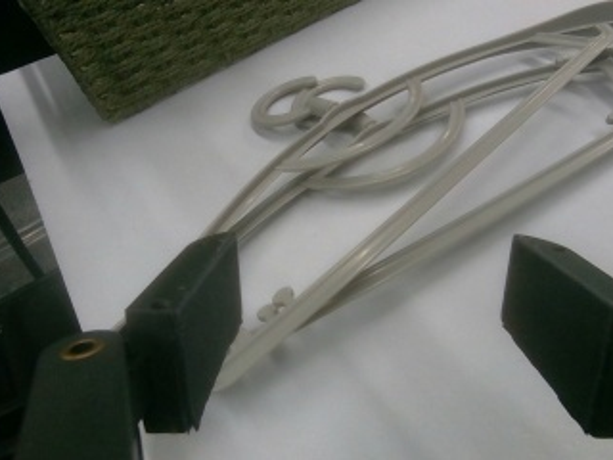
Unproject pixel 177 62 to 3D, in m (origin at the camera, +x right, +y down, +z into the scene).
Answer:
(-0.106, -0.139, 0.352)

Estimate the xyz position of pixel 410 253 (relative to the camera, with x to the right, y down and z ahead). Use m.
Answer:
(0.051, 0.012, 0.198)

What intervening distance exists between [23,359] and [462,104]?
361 mm

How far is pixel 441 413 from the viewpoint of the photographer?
6.54 inches

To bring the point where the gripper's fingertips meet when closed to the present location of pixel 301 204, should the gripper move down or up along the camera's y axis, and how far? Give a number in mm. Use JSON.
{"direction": "up", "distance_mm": 22}

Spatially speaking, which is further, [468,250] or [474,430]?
[468,250]

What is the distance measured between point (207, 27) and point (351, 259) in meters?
0.262

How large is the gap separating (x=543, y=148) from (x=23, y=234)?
145.2cm

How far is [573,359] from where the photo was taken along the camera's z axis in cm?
7.0

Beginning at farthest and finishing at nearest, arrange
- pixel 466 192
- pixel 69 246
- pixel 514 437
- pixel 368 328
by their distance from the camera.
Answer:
pixel 69 246
pixel 466 192
pixel 368 328
pixel 514 437

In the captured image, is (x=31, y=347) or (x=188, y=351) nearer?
(x=188, y=351)

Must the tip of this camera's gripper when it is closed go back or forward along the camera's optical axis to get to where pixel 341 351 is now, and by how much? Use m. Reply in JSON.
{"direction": "forward", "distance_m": 0.081}

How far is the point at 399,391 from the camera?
17.5 centimetres

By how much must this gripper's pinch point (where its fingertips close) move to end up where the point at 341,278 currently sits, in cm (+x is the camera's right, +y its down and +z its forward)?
(0.0, 1.5, 7.4)

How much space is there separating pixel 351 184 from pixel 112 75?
218mm

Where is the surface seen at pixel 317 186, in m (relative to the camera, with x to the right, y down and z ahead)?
(0.007, -0.026, 0.253)

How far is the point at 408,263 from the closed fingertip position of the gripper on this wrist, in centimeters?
9.2

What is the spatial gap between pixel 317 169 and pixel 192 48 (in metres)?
0.178

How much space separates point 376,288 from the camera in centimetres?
20.9

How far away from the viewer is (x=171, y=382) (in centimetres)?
7.0

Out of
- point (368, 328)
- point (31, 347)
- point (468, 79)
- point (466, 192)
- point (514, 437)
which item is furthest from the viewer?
point (31, 347)

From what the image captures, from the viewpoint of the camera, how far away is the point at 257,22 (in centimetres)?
37.1

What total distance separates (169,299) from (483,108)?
0.881ft

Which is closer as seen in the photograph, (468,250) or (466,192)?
(468,250)

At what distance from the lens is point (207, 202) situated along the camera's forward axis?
0.274m

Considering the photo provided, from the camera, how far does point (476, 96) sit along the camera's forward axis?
0.276 meters

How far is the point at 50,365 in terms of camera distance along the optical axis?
0.065 m
